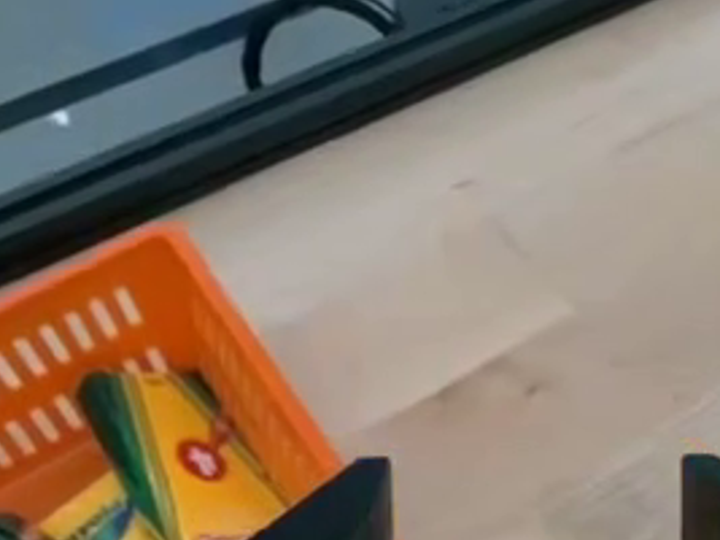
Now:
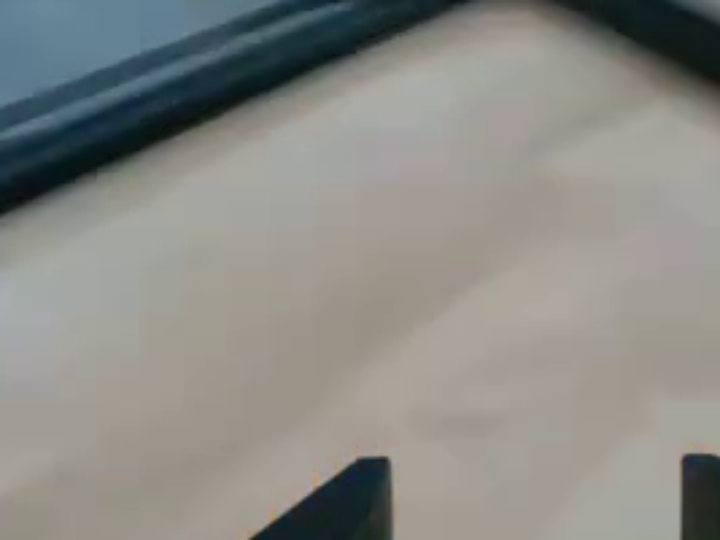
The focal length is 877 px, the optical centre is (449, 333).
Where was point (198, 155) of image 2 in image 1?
[698, 12]
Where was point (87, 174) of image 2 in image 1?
[587, 24]
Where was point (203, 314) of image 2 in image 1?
[712, 187]
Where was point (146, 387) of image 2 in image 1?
[657, 257]
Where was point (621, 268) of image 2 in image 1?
out of view
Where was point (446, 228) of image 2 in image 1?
out of view
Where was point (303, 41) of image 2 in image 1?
out of view
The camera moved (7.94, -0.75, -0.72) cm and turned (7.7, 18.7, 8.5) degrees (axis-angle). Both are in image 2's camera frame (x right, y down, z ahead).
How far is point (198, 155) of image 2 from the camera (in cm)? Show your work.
Same point in image 1: (698, 12)
Lens distortion: small
With the camera's turn undone = (698, 12) rotated by (-7.7, -18.7, -8.5) degrees = (364, 138)
Parallax in x = 364 − 198 = 166 px
Pixels from centre = 364 − 449 = -85 px
Depth = (focal length × move right − pixels from centre × move ahead) / parallax = (877 × 7.94 − (-85) × (-0.72)) / 166 = (6963.38 − 61.2) / 166 = 6902.18 / 166 = 41.6 cm
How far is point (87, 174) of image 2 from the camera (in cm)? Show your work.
Same point in image 1: (587, 24)
Lens distortion: small
With the camera's turn undone = (587, 24) rotated by (-7.7, -18.7, -8.5) degrees = (261, 154)
Parallax in x = 261 − 87 = 174 px
Pixels from centre = 261 − 449 = -188 px
Depth = (focal length × move right − pixels from centre × move ahead) / parallax = (877 × 7.94 − (-188) × (-0.72)) / 174 = (6963.38 − 135.36) / 174 = 6828.02 / 174 = 39.2 cm
